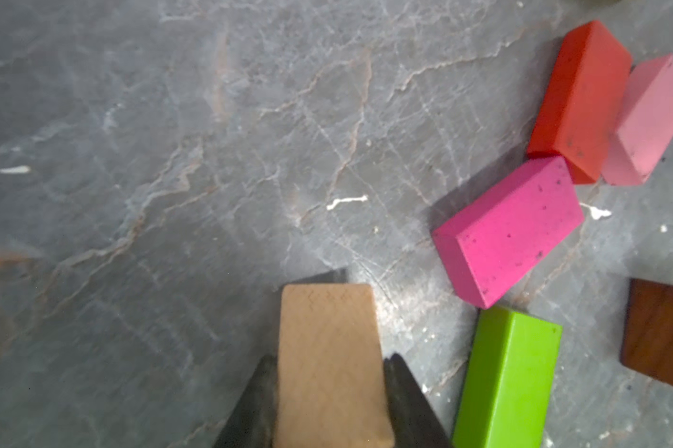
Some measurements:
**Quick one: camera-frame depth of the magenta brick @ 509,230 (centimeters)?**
11.7cm

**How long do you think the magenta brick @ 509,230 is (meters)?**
0.063m

